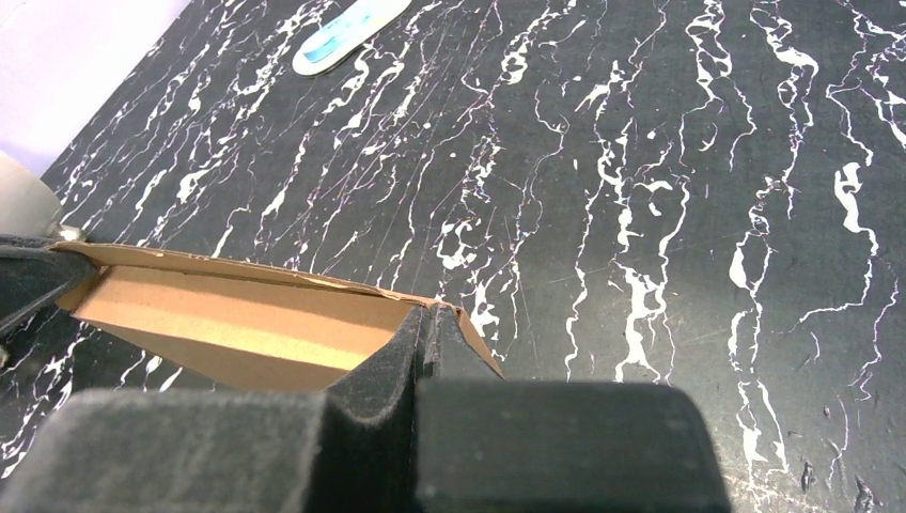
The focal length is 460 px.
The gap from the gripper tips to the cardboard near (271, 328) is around 7.7 centimetres.
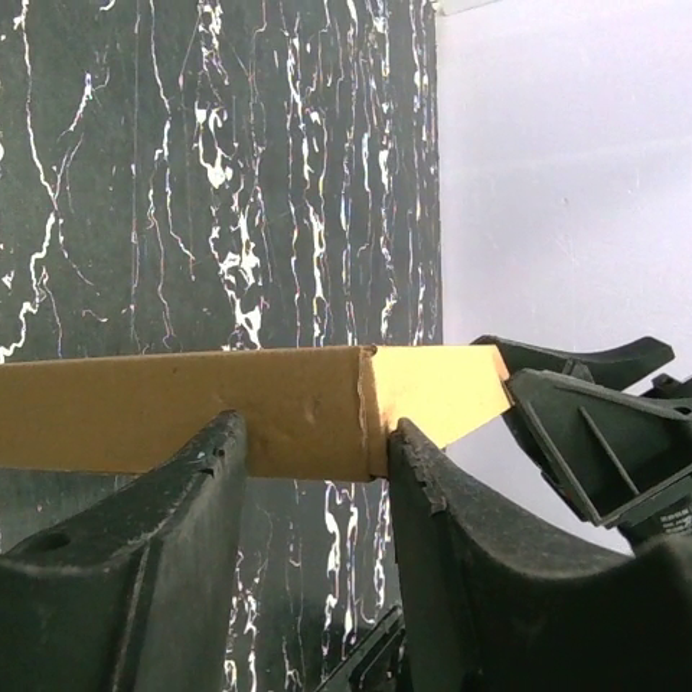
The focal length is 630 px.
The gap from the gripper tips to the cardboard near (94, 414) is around 6.3 centimetres.
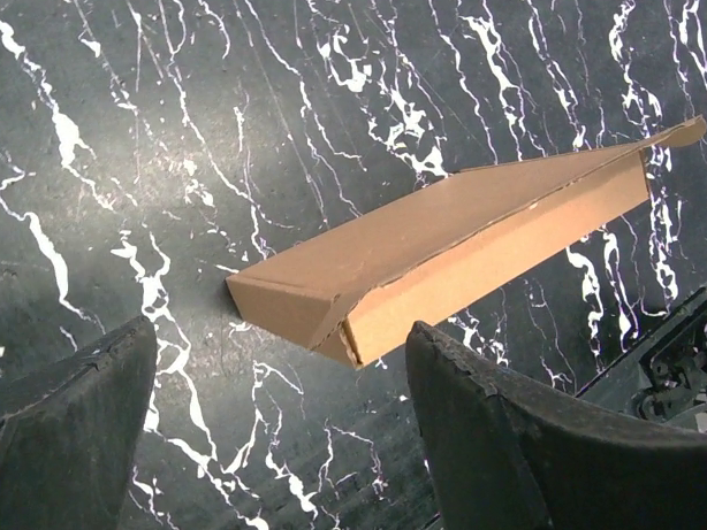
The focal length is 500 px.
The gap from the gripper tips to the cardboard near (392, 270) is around 6.5 centimetres.
